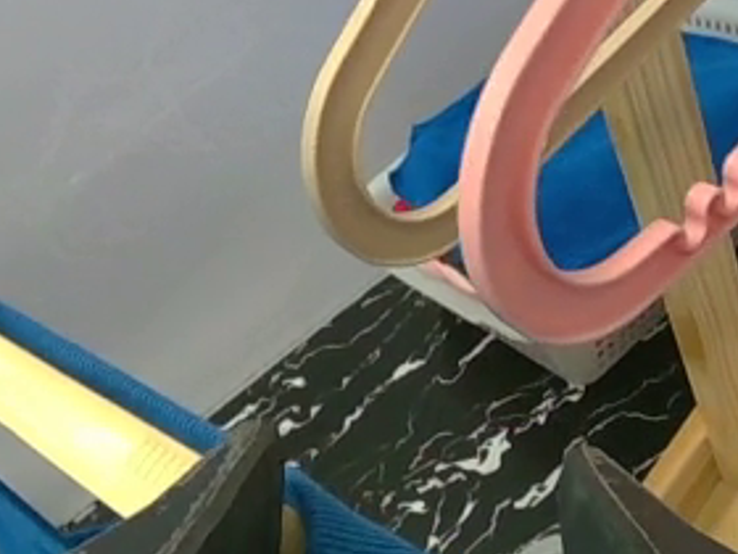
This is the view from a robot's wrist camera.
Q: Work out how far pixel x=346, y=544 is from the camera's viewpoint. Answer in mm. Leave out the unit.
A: 147
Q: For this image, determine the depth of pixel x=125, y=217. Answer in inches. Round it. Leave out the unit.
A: 34
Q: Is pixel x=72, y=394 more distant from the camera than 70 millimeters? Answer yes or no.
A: yes
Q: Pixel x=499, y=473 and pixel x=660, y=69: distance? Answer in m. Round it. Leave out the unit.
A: 0.34
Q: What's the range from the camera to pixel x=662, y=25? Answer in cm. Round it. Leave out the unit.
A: 35
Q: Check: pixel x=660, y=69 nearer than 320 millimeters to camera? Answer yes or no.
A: no
